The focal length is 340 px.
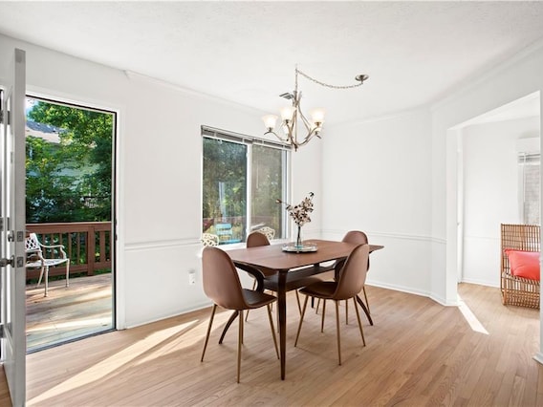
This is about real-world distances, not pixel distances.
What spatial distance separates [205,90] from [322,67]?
4.45 ft

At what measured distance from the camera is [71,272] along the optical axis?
5460 millimetres

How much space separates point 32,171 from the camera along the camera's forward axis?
5163 millimetres

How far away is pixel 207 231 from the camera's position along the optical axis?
4031 mm

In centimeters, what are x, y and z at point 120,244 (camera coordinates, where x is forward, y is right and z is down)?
(312, -140, 38)

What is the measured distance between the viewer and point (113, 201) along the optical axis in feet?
10.3

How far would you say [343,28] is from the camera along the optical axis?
2.32 m

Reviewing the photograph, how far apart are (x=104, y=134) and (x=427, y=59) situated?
521 cm

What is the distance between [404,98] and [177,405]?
3.79 meters

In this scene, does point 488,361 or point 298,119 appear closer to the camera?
point 488,361

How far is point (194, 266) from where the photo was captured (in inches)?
148

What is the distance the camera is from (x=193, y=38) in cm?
250

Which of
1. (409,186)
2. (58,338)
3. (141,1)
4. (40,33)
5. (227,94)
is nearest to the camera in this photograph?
(141,1)

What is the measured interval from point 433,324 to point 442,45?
99.6 inches

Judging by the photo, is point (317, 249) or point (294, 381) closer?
point (294, 381)

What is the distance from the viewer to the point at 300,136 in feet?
17.4

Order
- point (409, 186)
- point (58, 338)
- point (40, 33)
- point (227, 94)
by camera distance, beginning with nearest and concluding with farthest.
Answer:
point (40, 33), point (58, 338), point (227, 94), point (409, 186)

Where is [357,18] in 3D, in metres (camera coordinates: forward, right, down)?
(2.20, 0.56, -1.20)

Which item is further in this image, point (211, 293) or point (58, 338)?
point (58, 338)

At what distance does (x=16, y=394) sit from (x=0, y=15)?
2.33 m

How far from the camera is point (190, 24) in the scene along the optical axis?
2297mm

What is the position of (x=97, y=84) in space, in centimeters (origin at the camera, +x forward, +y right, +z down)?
(298, -155, -105)

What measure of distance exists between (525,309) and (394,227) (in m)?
1.69
